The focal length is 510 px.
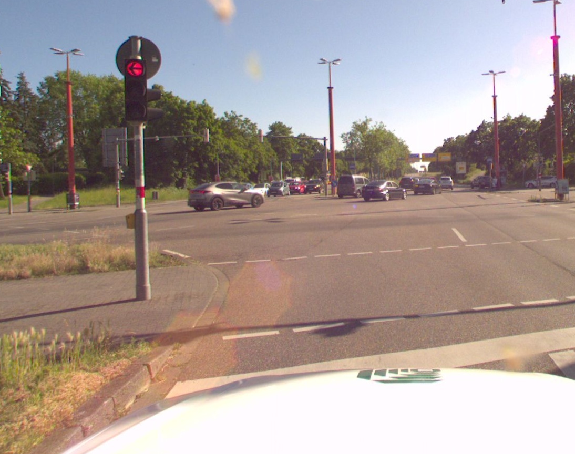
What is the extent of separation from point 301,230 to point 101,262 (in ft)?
21.3

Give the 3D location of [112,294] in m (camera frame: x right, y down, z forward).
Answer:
(-2.32, 0.90, 7.94)

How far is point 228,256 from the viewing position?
1134 cm

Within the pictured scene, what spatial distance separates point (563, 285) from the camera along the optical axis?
6.62m

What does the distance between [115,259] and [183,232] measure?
20.5 feet

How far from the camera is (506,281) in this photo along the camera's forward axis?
7.20m

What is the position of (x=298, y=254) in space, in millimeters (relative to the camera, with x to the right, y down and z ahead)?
(337, 553, 11107)

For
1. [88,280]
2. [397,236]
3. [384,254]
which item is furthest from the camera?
[397,236]

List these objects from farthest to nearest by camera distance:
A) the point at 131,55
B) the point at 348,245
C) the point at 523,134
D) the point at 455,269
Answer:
the point at 523,134, the point at 348,245, the point at 455,269, the point at 131,55

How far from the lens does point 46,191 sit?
64.0m

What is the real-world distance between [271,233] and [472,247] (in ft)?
21.5

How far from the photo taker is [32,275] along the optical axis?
10.2 metres

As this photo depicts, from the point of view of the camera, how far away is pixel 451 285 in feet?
23.4

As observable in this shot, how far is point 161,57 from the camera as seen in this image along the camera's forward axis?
7.38m

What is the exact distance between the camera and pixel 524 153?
6820cm

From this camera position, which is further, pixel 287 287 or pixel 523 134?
pixel 523 134

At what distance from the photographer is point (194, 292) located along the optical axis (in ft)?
25.5

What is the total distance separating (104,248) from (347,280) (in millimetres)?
5199

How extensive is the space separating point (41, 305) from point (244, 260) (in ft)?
12.7

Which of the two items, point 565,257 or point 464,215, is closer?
point 565,257

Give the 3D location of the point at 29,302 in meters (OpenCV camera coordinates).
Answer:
(-3.31, 0.95, 7.86)

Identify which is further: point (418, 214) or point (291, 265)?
point (418, 214)

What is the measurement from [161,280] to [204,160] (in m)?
67.9
